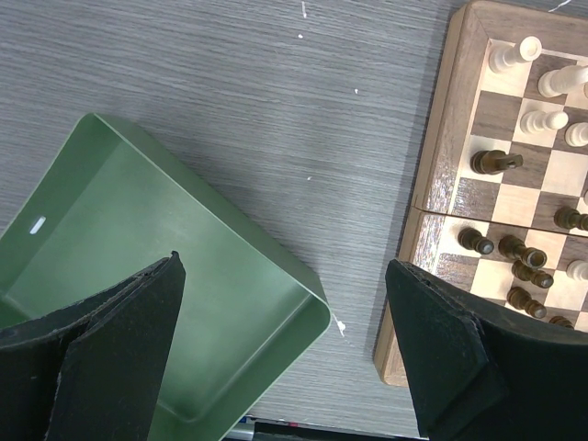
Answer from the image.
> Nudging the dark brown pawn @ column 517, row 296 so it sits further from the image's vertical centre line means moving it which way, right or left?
Right.
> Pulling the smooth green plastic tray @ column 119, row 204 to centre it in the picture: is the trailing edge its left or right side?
Left.
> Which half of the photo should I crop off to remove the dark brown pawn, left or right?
Right.
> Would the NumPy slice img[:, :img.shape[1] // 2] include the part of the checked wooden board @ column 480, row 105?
No.
